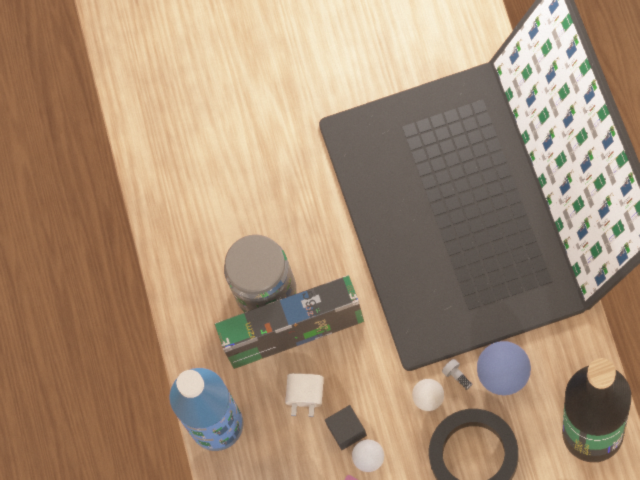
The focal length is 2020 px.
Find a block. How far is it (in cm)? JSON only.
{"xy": [345, 427], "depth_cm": 248.4}
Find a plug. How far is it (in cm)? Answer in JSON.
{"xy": [304, 392], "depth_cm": 251.5}
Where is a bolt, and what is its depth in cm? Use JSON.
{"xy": [456, 373], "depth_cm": 251.2}
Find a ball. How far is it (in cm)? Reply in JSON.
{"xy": [428, 394], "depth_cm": 248.4}
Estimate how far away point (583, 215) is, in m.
2.491
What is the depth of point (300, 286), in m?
2.585
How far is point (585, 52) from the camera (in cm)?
242.6
